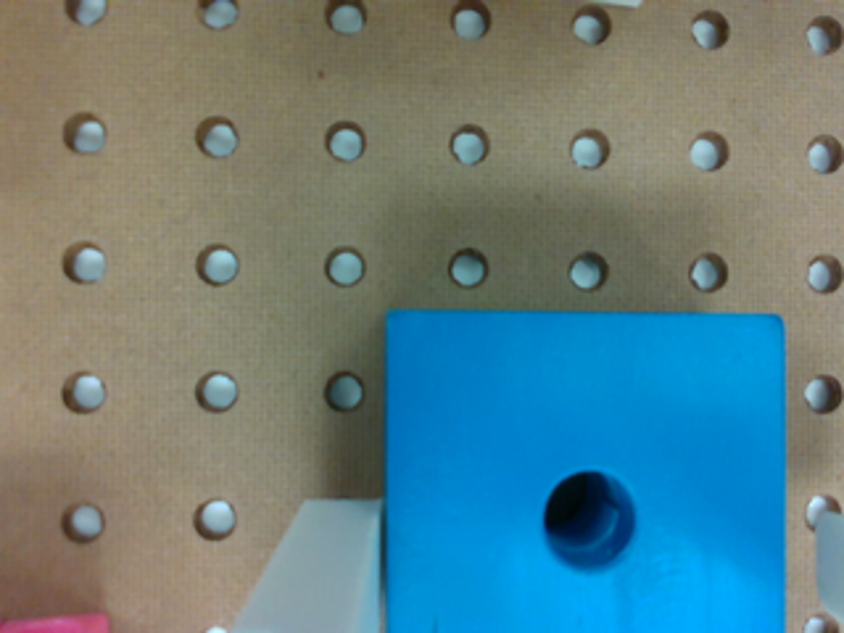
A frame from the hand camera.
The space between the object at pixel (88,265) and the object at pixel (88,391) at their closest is 1.9 centimeters.
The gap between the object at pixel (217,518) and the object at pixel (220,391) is 1.8 centimeters.
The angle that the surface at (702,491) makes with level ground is 8 degrees.
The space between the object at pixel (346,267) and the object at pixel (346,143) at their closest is 1.9 centimeters.
